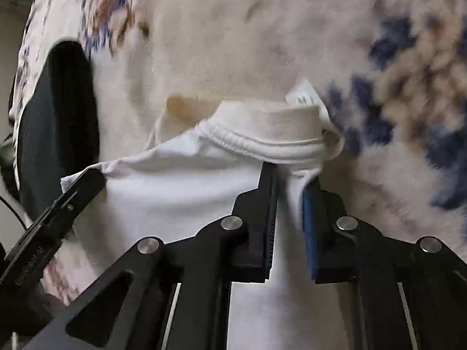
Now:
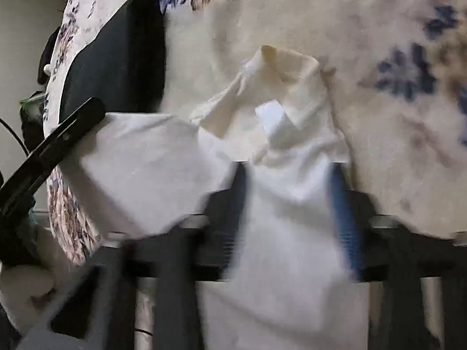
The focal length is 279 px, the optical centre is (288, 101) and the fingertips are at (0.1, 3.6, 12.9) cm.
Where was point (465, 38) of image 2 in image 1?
[429, 60]
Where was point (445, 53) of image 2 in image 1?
[401, 86]
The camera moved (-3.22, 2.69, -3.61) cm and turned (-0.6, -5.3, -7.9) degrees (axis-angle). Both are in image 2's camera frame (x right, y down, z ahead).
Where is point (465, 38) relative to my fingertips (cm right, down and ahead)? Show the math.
Same point in image 1: (429, 60)
Lens distortion: too large to triangulate
Depth ≈ 12.5 cm
Right of the camera ≈ 9.5 cm
Down from the camera ≈ -3.4 cm
Offset = (right, down, depth) - fingertips = (9.5, -3.4, 12.5) - (0.1, 3.6, 12.9) = (9.4, -7.0, -0.4) cm
Between the fingers? no
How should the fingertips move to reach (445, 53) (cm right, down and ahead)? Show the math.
Same point in image 1: (401, 86)
Lens distortion: too large to triangulate
Depth ≈ 13.1 cm
Right of the camera ≈ 8.4 cm
Down from the camera ≈ -2.6 cm
Offset = (right, down, depth) - fingertips = (8.4, -2.6, 13.1) - (0.1, 3.6, 12.9) = (8.3, -6.2, 0.2) cm
Between the fingers? no
